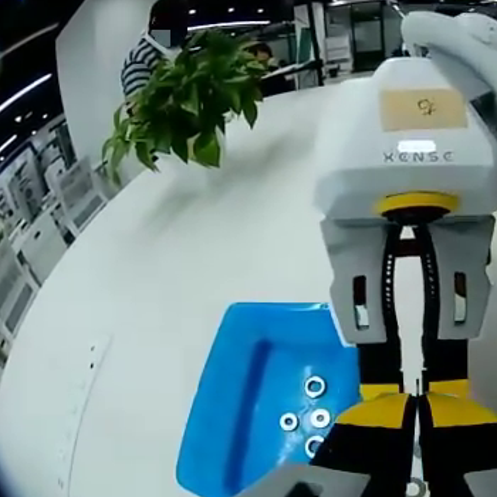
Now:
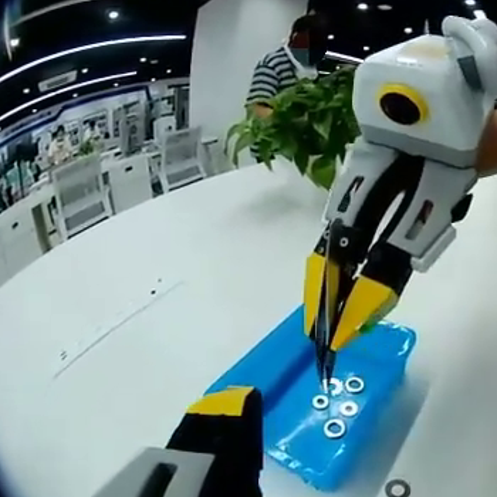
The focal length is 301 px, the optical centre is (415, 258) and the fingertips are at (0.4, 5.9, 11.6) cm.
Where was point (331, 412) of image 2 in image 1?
[305, 429]
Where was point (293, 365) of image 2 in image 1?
[246, 388]
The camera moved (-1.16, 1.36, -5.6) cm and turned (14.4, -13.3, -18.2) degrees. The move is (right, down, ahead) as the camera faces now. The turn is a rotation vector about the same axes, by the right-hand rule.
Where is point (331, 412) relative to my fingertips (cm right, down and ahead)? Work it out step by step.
Match in image 1: (305, 429)
Lens distortion: large, but it has little effect on this depth
Without the rotation = (305, 429) rotated by (-14.4, 13.3, 18.2) degrees = (303, 486)
Parallax in y = 486 - 412 = 74 px
Pixels from centre = 486 - 258 = 228 px
Depth = (focal length * move down - pixels from centre * move ahead) / parallax = (301 * 1.36 - 228 * (-5.6)) / 74 = (409.36 - (-1276.8)) / 74 = 1686.16 / 74 = 22.8 cm
Right of the camera: about -7.2 cm
Down from the camera: about 13.3 cm
Offset = (right, down, depth) - fingertips = (-7.2, 13.3, 22.8) - (0.4, 5.9, 11.6) = (-7.6, 7.4, 11.2) cm
Is that point where the fingertips would close? no
